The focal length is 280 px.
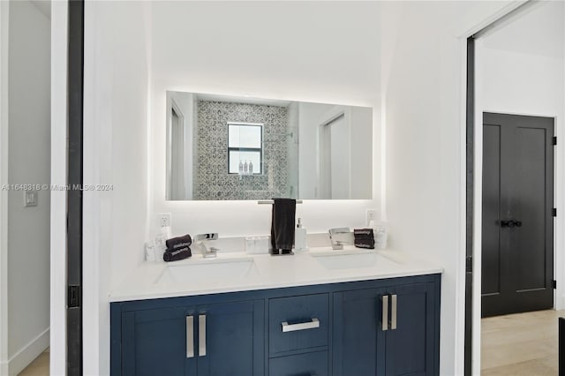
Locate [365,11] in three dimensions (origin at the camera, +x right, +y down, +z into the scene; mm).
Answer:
(651, -1374, 2205)

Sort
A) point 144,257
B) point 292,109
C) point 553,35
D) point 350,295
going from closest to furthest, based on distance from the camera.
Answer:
point 350,295
point 144,257
point 292,109
point 553,35

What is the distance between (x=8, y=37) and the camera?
40.7 inches

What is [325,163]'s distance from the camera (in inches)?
82.4

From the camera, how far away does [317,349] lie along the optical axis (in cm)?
138

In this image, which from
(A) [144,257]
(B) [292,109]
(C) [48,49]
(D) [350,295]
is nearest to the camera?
(C) [48,49]

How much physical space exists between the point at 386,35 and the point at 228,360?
2422mm

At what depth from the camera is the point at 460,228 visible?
1.47m

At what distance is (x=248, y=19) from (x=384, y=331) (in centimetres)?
215

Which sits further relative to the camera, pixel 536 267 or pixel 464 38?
pixel 536 267

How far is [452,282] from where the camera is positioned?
1.49 m

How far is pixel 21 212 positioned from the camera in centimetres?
109

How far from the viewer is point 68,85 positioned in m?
1.01

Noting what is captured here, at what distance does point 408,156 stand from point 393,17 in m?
1.11

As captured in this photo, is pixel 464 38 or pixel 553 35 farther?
pixel 553 35

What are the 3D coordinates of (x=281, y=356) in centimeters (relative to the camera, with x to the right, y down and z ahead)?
(-1, 80, 134)

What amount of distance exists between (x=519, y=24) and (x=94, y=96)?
10.3 feet

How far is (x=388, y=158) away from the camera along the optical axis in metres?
2.14

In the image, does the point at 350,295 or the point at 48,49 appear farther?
the point at 350,295

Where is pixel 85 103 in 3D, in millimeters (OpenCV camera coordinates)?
(-717, -307, 1027)

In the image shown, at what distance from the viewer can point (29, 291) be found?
111 centimetres

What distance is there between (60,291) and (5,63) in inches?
33.7

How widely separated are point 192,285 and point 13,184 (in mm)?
792
